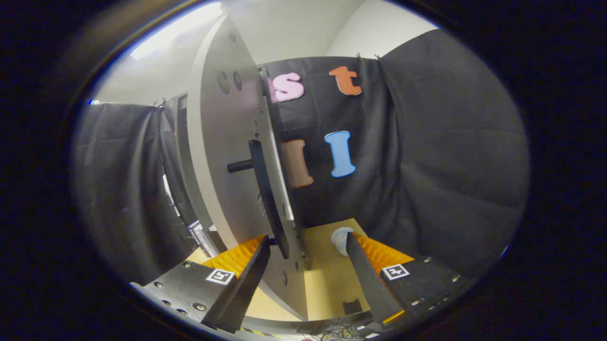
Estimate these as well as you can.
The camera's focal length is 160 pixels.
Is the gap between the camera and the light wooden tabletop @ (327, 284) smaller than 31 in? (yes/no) yes
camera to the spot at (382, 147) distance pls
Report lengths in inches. approx. 35.2 in
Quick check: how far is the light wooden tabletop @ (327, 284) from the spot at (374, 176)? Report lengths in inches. approx. 30.8 in
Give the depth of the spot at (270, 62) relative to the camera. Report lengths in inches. approx. 28.7 in
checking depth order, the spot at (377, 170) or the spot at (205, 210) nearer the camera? the spot at (205, 210)
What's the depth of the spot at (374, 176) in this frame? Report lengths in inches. approx. 37.5 in
